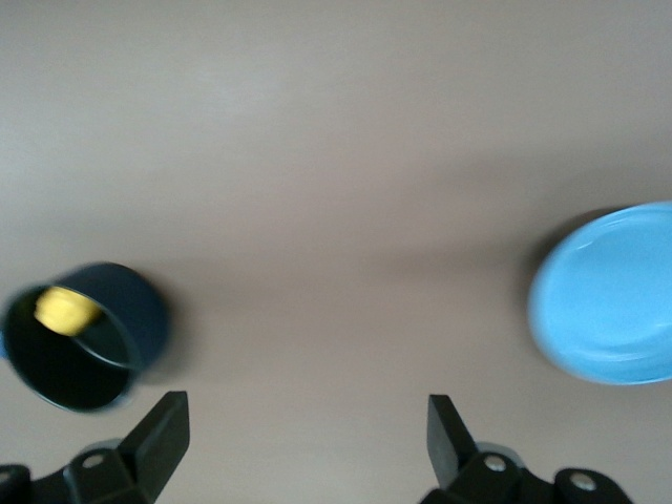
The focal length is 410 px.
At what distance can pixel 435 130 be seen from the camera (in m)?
0.404

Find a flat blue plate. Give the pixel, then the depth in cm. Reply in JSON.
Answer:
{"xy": [609, 295], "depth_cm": 42.9}

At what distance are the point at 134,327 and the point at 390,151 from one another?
0.341 metres

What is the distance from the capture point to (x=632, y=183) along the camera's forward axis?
39.2 centimetres

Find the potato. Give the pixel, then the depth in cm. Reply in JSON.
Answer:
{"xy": [65, 308], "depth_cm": 44.9}

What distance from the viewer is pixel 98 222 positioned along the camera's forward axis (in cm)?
49.6

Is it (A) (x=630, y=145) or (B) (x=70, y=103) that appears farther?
(B) (x=70, y=103)

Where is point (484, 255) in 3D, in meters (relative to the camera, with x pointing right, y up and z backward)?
(0.158, -0.002, -0.438)

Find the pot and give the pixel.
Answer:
(84, 336)

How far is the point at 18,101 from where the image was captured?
460mm

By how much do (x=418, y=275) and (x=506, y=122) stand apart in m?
0.181

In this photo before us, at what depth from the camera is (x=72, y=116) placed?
0.456 metres

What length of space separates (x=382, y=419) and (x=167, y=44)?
0.504 m

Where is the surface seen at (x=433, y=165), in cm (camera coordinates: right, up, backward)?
(9.7, 9.0, -41.6)

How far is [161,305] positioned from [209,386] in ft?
0.436

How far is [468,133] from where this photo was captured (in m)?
0.401

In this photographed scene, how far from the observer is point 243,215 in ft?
1.525

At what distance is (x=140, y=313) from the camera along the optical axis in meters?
0.473

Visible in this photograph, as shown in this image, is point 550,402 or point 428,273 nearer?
point 428,273
